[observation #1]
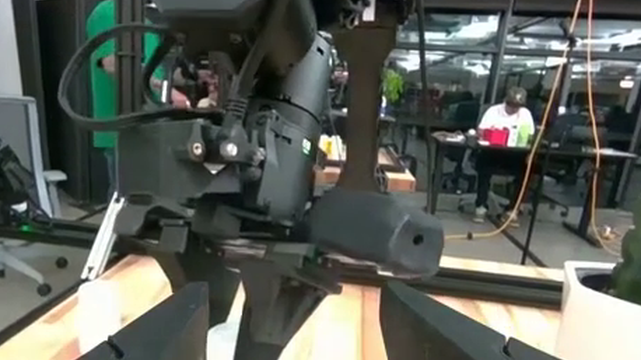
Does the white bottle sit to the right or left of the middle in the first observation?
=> left
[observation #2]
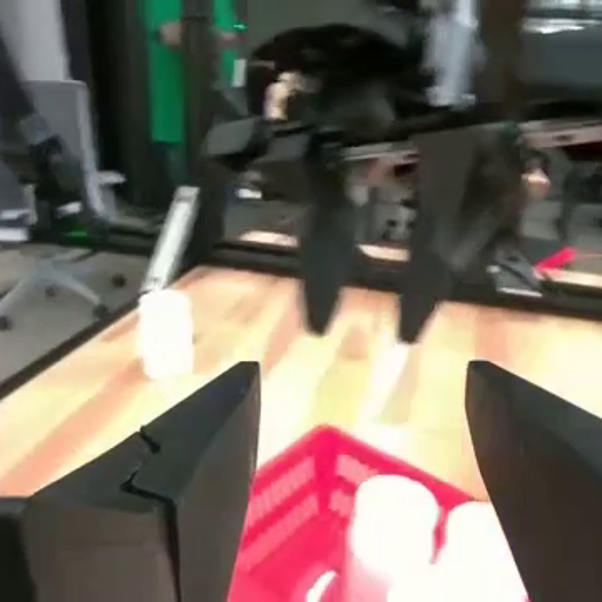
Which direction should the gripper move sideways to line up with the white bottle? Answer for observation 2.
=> left
